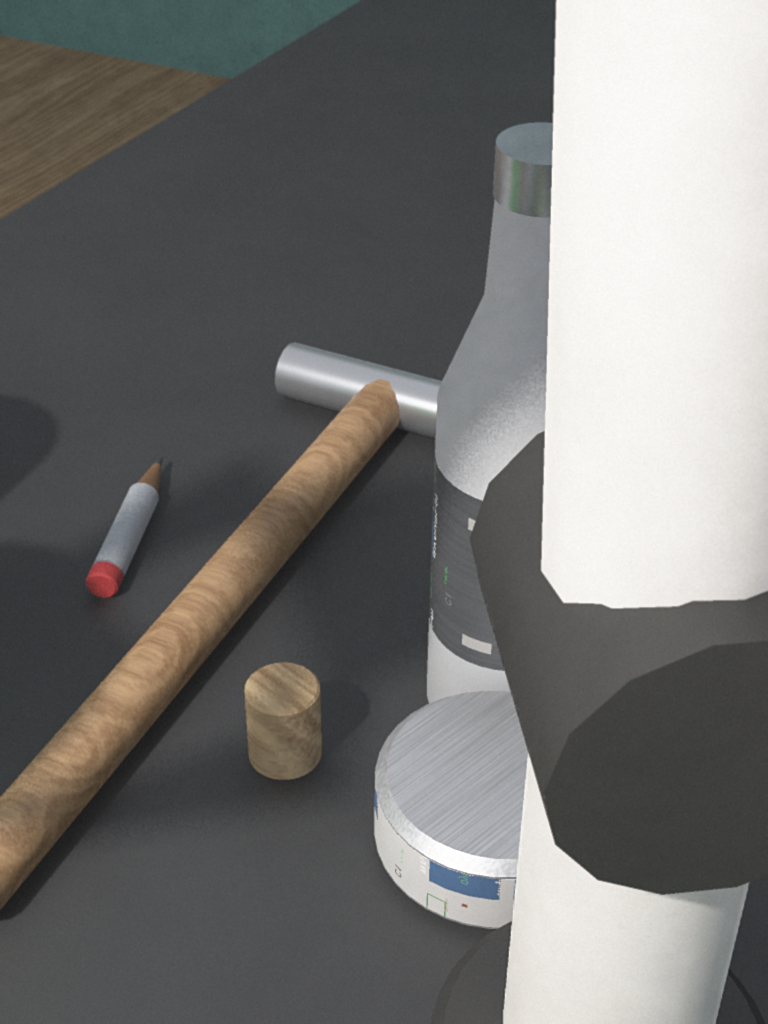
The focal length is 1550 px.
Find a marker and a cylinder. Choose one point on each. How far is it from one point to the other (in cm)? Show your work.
Marker: pixel (125, 534), depth ≈ 66.3 cm
Cylinder: pixel (283, 720), depth ≈ 55.1 cm
Difference in the image plane ≈ 9.9 cm
Depth difference = 66.3 − 55.1 = 11.2 cm
Total distance = √(difference in the image plane² + depth difference²) = √(9.9² + 11.2²) = 14.9 cm
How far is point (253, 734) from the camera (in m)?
0.562
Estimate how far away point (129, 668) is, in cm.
58.0
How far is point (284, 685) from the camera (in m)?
0.560
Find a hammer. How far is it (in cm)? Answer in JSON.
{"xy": [211, 596], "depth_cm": 61.5}
